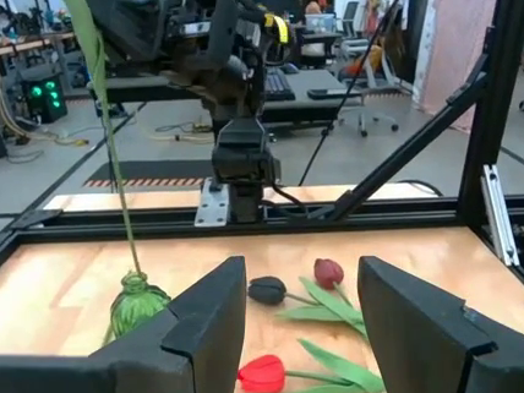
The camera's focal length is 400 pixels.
1. How far vertically does the green stem near (309, 375) sit from the gripper's forward line, in the gripper's own frame? In inches, please. Use signs: + is down.
8.9
2. Do we move right or left to line up with the green stem near (309, 375)?
right
3. Am I, at my fingertips, closer than 9 inches to the red tulip near (262, 374)?
no
4. Depth reading at the green stem near (309, 375)? In inches, please.
15.2
